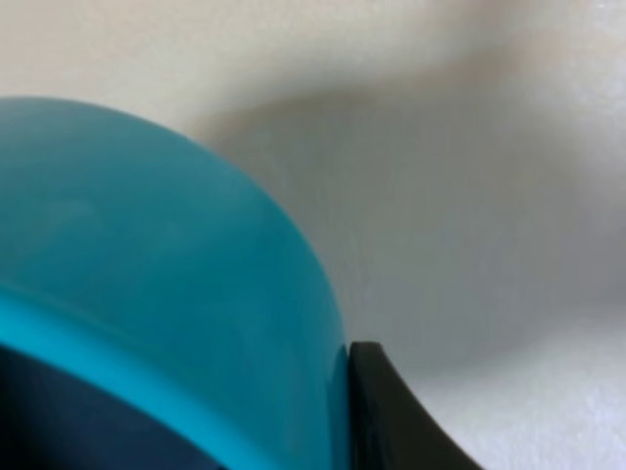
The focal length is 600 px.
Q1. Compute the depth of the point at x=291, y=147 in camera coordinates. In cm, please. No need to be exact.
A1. It's about 19 cm away.

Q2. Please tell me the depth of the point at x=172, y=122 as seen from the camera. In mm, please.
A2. 183 mm or so.

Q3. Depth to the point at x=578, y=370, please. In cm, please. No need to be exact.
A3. It's roughly 21 cm from the lens.

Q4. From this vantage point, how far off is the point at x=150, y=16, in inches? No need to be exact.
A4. About 7 in from the camera.

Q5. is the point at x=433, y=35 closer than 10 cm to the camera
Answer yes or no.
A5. no

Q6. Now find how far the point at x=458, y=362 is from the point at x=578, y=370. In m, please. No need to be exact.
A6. approx 0.04 m

